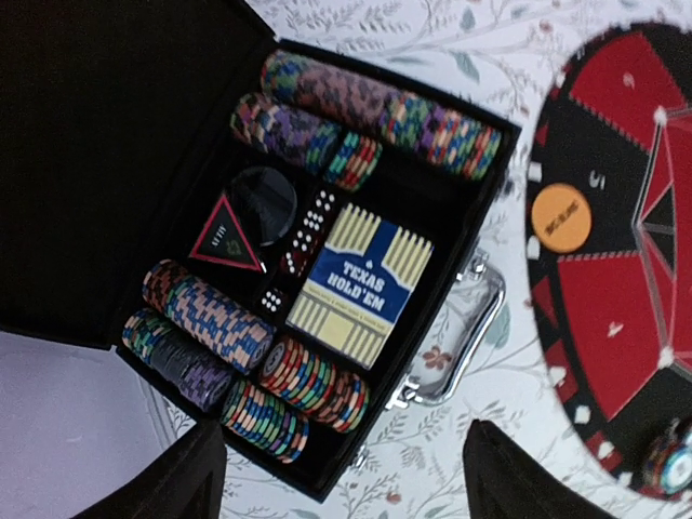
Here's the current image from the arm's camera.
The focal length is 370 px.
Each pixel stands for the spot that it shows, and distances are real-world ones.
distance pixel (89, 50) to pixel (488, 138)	25.4 cm
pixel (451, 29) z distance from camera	27.3 cm
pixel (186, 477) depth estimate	6.7 cm
